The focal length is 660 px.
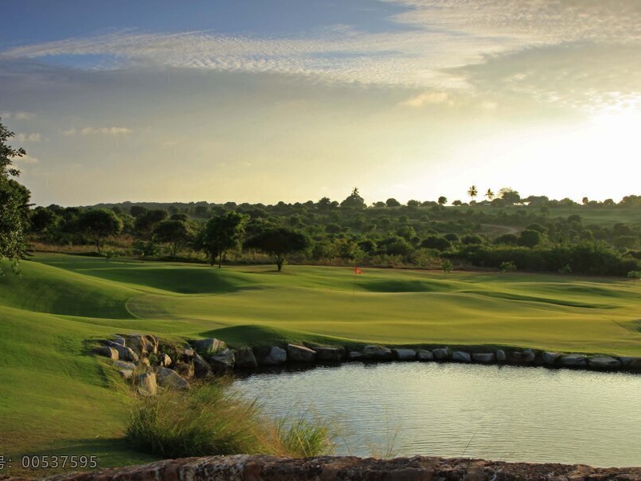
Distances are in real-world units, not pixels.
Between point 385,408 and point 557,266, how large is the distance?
57100 millimetres

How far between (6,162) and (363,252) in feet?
164

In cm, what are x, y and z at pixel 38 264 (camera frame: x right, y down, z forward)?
(-1691, 147, 3859)

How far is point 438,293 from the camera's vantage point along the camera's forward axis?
4055 centimetres

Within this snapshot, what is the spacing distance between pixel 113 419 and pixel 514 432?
841 centimetres

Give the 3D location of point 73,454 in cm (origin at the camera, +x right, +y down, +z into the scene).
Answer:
(-326, 283, 850)

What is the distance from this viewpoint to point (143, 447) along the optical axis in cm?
932

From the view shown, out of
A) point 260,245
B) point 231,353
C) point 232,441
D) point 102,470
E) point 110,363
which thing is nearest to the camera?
point 102,470

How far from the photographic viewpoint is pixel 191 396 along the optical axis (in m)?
10.8

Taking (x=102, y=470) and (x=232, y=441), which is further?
(x=232, y=441)

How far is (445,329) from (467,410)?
10353 mm

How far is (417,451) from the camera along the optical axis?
41.4 ft

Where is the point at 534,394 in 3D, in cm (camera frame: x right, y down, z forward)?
(567, 411, 1828)

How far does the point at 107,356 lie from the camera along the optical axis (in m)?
16.7

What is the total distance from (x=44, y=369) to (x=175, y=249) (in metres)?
57.2

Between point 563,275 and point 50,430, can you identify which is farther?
point 563,275

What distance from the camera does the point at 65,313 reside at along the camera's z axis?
30074 mm

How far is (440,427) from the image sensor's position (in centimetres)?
1457

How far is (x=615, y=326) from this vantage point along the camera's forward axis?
1139 inches

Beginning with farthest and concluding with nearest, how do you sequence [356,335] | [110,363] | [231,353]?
1. [356,335]
2. [231,353]
3. [110,363]

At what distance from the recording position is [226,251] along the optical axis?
59039mm

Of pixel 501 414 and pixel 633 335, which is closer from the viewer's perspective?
pixel 501 414

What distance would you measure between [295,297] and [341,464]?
32.1m
